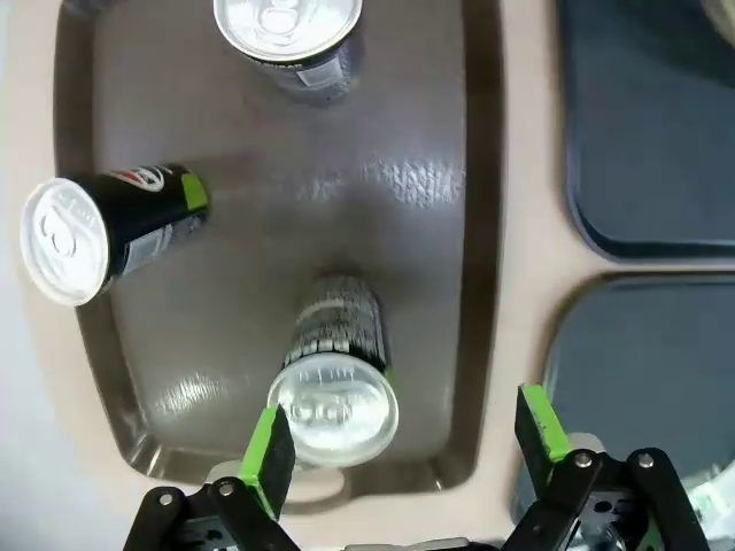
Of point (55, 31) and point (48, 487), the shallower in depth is point (55, 31).
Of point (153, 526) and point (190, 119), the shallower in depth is point (153, 526).
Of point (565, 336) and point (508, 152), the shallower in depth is point (508, 152).
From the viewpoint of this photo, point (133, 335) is 27.9 cm away.
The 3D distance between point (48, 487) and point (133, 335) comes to 30.0 cm.
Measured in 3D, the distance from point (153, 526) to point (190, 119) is 23.3 cm.
